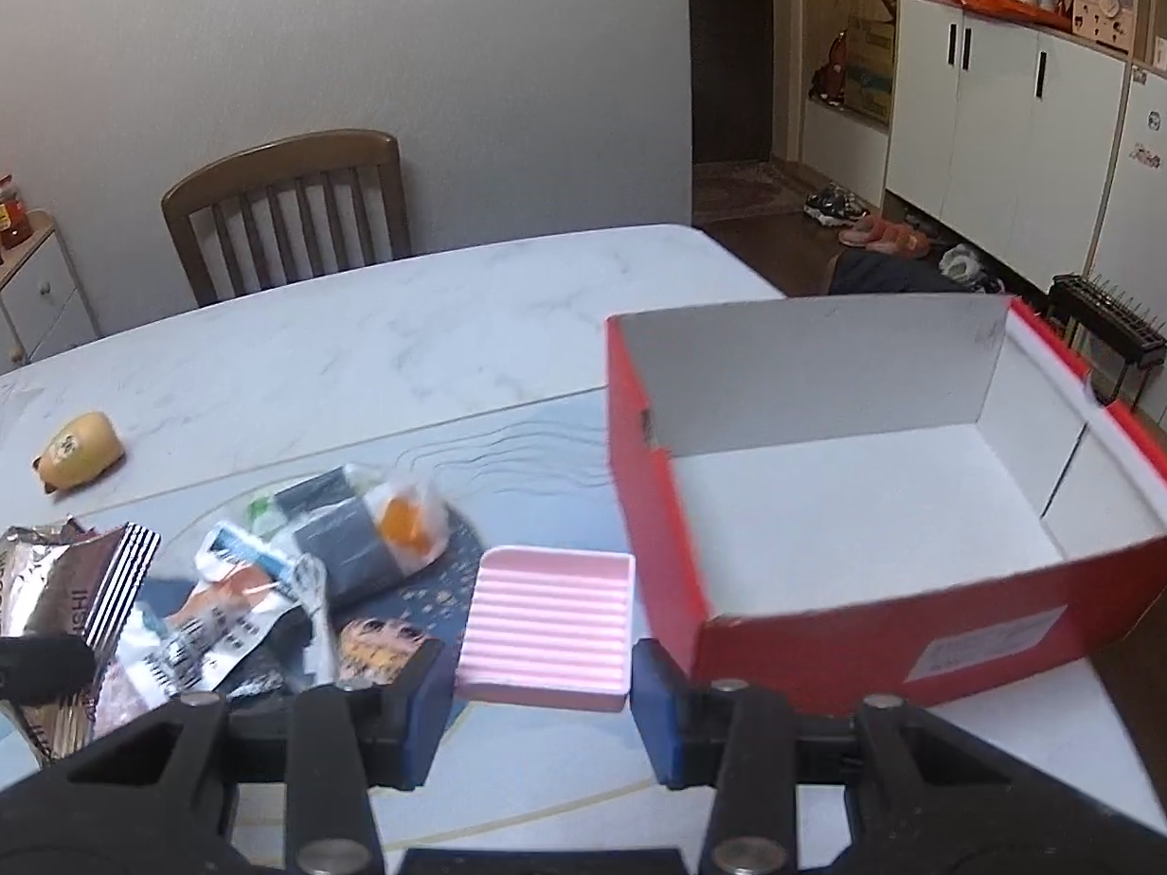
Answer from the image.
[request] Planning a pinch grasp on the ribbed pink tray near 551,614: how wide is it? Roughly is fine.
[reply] About 4 centimetres, judging by the image.
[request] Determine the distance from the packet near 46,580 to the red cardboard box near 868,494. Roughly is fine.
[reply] The distance is about 43 centimetres.
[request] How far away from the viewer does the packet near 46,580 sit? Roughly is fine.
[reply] The depth is 19 centimetres.
